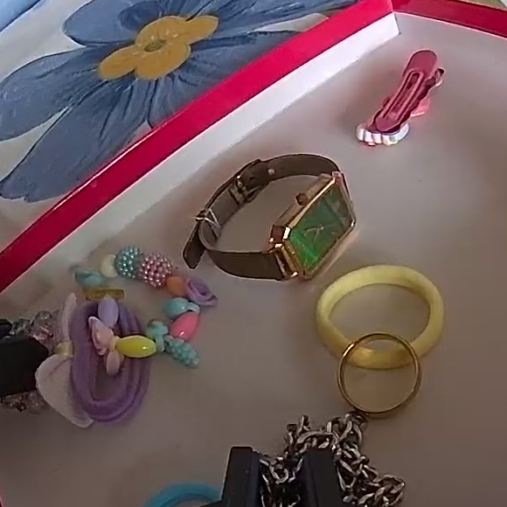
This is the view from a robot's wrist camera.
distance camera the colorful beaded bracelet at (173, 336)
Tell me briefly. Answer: 17.9 centimetres or so.
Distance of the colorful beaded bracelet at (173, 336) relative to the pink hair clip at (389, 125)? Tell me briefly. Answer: Best guess: 12.0 centimetres.
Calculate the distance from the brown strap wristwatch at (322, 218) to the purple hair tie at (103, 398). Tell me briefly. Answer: 9.3 centimetres or so.
